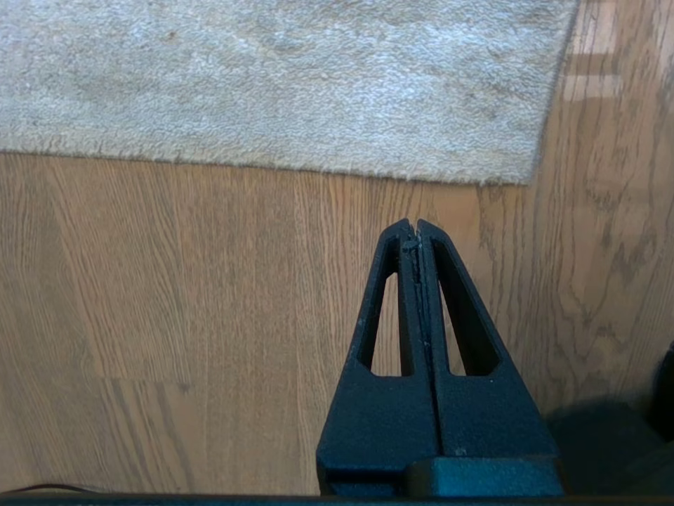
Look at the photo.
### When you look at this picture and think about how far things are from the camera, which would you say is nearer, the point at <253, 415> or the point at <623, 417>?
point at <623, 417>

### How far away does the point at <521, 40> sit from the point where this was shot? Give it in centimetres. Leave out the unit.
37.2

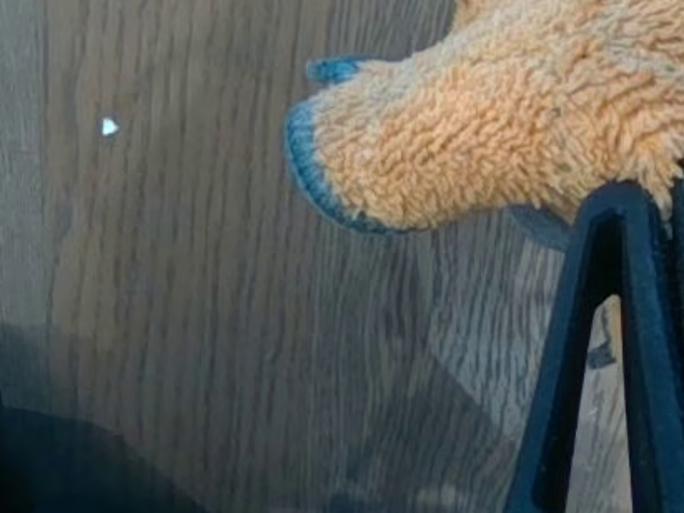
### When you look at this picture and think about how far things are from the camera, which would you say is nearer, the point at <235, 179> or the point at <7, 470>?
point at <235, 179>

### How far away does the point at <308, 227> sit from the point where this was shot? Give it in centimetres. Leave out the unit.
48.8

